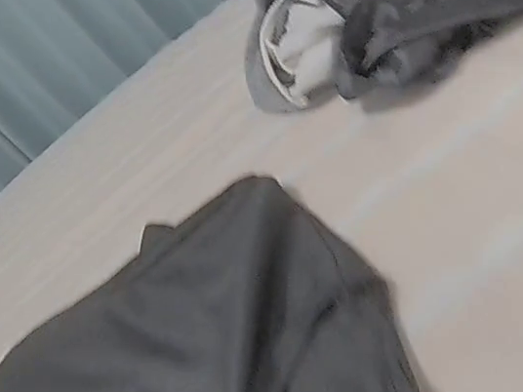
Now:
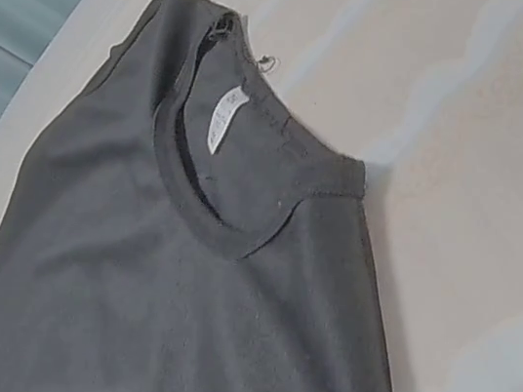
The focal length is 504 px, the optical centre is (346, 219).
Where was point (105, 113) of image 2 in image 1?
[142, 351]
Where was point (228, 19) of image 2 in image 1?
[374, 291]
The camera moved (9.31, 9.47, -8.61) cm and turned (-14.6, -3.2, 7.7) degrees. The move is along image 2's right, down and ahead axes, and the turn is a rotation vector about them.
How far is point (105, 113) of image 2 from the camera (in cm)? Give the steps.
Match in image 1: (142, 351)
Lens distortion: too large to triangulate
Depth by eye ~ 34.9 cm
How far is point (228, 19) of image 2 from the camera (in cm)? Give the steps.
Match in image 1: (374, 291)
Lens distortion: too large to triangulate
Depth by eye ~ 28.6 cm
